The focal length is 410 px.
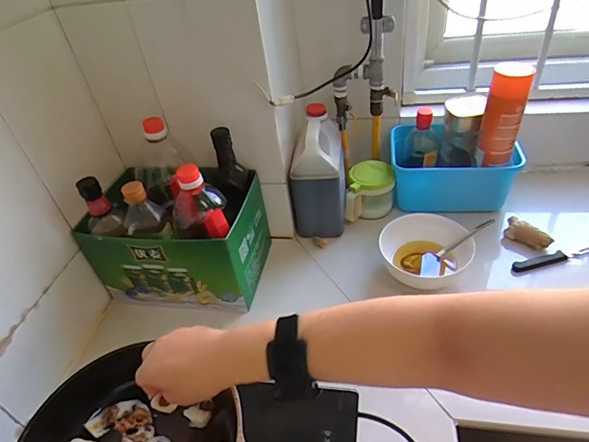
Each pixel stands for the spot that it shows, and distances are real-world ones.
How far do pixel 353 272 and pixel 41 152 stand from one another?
0.614 m

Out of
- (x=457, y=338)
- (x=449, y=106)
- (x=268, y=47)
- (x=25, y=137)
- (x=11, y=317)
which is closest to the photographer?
(x=457, y=338)

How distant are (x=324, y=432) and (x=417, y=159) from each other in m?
0.554

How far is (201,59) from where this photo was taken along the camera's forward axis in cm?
63.0

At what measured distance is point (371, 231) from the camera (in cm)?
84.5

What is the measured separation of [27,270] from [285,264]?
1.417 feet

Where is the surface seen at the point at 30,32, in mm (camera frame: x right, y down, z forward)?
(-407, -290, 635)

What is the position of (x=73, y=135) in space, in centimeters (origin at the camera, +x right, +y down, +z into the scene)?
(-39.8, -15.5, 74.3)

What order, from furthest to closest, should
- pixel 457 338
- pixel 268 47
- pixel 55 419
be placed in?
pixel 268 47, pixel 55 419, pixel 457 338

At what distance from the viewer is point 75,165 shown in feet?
2.531

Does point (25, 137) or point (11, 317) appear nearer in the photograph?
point (11, 317)

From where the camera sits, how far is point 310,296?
2.527ft

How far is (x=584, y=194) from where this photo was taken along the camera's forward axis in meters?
0.916

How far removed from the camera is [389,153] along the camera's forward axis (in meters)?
0.858

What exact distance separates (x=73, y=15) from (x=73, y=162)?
262 millimetres

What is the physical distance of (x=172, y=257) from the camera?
638 millimetres

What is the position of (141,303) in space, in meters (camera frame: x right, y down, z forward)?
(-0.275, 0.148, 0.739)

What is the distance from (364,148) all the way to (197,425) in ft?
1.984

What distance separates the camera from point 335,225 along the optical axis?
79.6cm

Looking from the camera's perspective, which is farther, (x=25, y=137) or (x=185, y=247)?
(x=25, y=137)

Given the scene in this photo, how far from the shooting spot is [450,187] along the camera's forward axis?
30.97 inches

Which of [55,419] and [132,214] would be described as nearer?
[55,419]

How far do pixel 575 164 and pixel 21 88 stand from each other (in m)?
1.076
